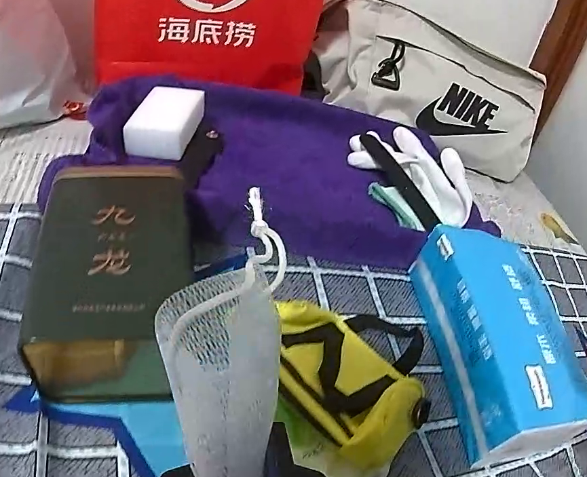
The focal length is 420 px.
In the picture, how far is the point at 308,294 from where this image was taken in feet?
0.898

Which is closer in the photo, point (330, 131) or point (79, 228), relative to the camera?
point (79, 228)

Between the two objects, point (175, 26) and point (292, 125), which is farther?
point (292, 125)

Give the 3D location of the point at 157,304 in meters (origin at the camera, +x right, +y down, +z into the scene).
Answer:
(-0.057, 0.027, 0.166)

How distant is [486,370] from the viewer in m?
0.217

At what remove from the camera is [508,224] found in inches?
17.91

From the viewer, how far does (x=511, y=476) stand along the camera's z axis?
209 millimetres

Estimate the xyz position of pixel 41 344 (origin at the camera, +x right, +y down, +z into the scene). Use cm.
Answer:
(-10.1, 3.9, 14.1)

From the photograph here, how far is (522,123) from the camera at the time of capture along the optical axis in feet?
1.672

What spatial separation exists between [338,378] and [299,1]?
1.213ft

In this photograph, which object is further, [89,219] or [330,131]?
[330,131]

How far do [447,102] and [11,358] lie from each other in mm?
496

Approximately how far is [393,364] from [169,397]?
128mm

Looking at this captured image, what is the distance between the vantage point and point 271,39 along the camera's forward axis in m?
0.407

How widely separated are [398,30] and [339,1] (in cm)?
8.0

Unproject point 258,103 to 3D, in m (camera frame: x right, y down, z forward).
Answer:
(-0.033, -0.145, 0.428)

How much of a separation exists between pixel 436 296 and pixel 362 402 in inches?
4.94

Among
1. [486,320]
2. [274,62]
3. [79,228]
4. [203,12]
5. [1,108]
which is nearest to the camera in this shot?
[79,228]

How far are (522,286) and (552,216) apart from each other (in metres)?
0.365

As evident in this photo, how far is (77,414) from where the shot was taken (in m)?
0.175

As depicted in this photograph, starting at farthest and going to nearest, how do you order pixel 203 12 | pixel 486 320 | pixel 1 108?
pixel 203 12
pixel 1 108
pixel 486 320

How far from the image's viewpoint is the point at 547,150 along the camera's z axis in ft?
2.281

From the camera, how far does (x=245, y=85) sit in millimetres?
438
